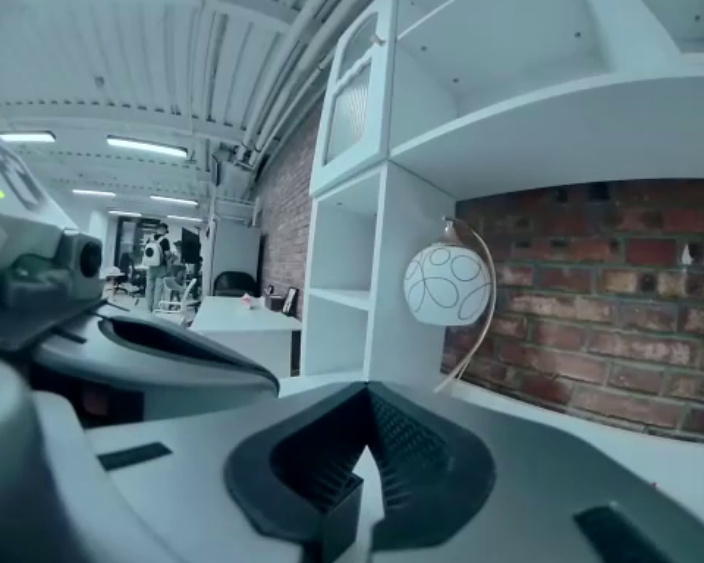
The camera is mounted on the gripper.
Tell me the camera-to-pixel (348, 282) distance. 63.2 centimeters
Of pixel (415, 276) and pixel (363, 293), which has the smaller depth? pixel (415, 276)
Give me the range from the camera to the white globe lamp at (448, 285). 26.8 centimeters
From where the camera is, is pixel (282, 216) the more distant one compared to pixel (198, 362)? yes
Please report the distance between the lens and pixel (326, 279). 59.3 centimeters
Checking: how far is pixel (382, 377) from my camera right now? 37.2 centimeters
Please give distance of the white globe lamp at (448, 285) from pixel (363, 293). 26.3 centimeters
